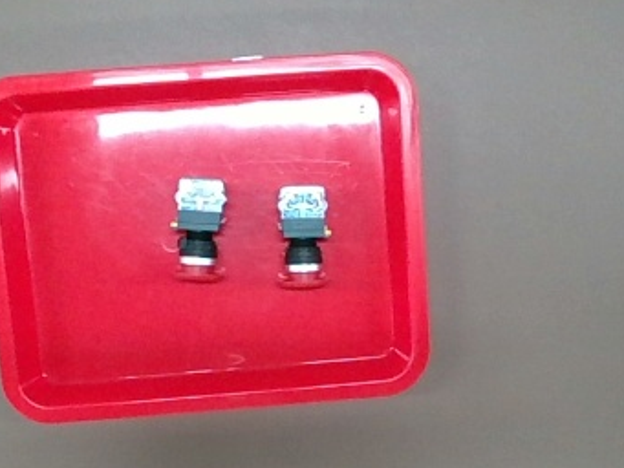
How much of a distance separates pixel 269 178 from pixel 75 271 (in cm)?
17.1

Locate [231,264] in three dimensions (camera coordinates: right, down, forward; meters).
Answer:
(-0.065, 0.025, 0.568)

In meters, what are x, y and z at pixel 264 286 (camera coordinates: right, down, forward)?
(-0.039, 0.042, 0.571)

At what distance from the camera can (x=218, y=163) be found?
22.17 inches

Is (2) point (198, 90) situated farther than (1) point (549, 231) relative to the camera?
No

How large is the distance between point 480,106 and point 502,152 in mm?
41

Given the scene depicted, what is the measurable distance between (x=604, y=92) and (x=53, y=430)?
1.721 feet

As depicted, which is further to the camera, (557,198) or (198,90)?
(557,198)

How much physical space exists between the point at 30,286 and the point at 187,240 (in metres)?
0.134

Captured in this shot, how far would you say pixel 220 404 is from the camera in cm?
54.4

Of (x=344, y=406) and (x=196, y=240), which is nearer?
(x=196, y=240)

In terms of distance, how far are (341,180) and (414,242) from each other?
3.02 inches

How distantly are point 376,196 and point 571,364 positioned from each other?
0.218 meters

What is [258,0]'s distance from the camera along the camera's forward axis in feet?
1.836

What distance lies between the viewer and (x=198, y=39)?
21.96 inches

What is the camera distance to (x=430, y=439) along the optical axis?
0.588 meters

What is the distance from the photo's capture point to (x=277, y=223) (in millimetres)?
569

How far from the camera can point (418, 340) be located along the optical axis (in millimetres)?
555

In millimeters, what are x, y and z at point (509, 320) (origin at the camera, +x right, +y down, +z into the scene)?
(163, 72, 588)

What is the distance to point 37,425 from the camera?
56.3 centimetres

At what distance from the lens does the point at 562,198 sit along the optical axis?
1.920 feet
